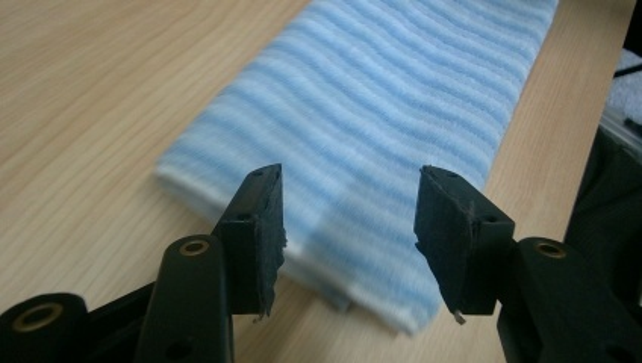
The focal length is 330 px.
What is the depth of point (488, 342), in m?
0.151
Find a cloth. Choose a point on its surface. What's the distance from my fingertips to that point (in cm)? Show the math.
Where the fingertips would meet: pixel (350, 200), depth ≈ 11.2 cm
Cloth: pixel (394, 142), depth ≈ 17.5 cm
Forward = object depth - fingertip depth = 17.5 - 11.2 = 6.3 cm
Right of the fingertips ≈ 2.9 cm
Down from the fingertips ≈ -2.7 cm
Total distance = sqrt(forward^2 + right^2 + down^2) = sqrt(6.3^2 + 2.9^2 + (-2.7)^2) = 7.4 cm
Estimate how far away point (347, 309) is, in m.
0.147
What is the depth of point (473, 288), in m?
0.075
